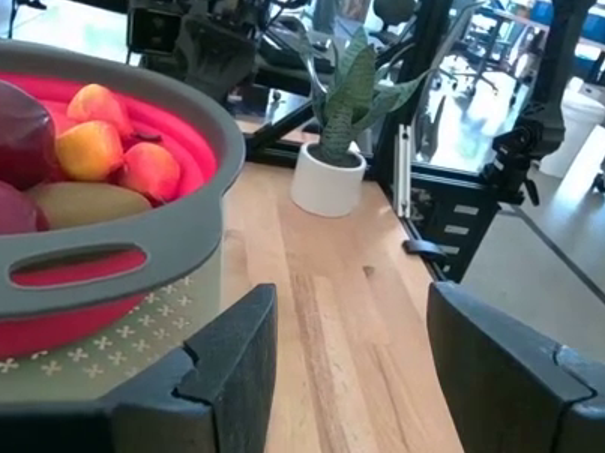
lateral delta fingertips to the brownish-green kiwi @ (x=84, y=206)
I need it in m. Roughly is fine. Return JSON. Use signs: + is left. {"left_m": 0.10}
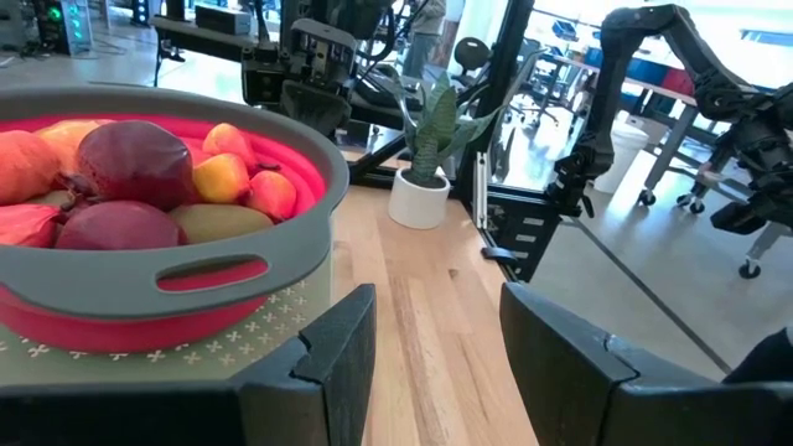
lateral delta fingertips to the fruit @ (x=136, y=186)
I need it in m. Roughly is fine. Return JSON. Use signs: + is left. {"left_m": 0.13}
